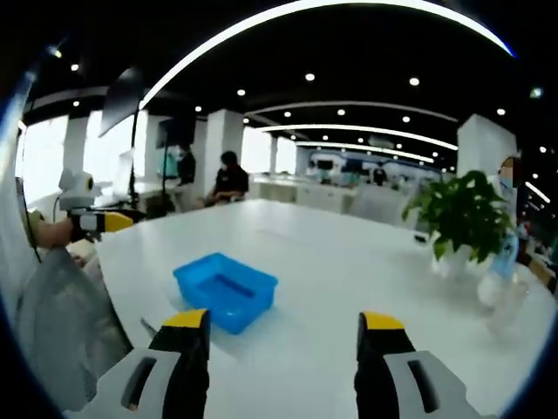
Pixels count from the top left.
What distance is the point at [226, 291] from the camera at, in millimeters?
About 347 mm

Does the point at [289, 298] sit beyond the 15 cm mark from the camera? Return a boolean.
True

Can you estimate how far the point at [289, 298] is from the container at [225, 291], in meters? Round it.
About 0.13 m

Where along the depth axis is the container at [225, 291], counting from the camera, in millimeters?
About 347 mm

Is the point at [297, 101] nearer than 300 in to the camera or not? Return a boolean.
True

